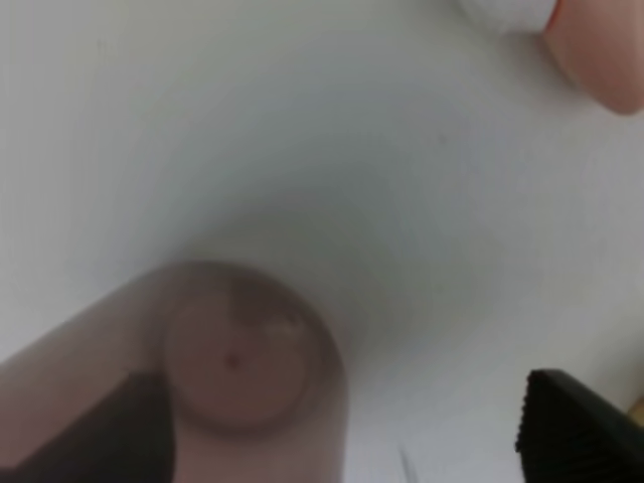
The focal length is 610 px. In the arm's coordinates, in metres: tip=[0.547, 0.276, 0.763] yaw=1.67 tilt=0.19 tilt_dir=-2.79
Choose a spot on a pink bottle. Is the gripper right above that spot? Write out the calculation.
Pink bottle: at (594, 37)
Going straight down, the gripper lands at: (346, 321)
Offset right in the picture ≈ 0.048 m
Offset up in the picture ≈ 0.069 m
Picture right, in the arm's axes = (cos(yaw), sin(yaw)) = (cos(1.67), sin(1.67)) = (-0.099, 0.995)
Picture up, in the arm's axes = (-sin(yaw), cos(yaw)) = (-0.995, -0.099)
Move = offset right × picture right + offset up × picture up = 0.048 × (-0.099, 0.995) + 0.069 × (-0.995, -0.099) = (-0.073, 0.041) m
Target = tip + move = (0.547, 0.276) + (-0.073, 0.041) = (0.474, 0.317) m
Distance to move = √((-0.073)² + 0.041²) = 0.084 m
Lined up (within 0.02 m)? 0.084 ≥ 0.02, so no
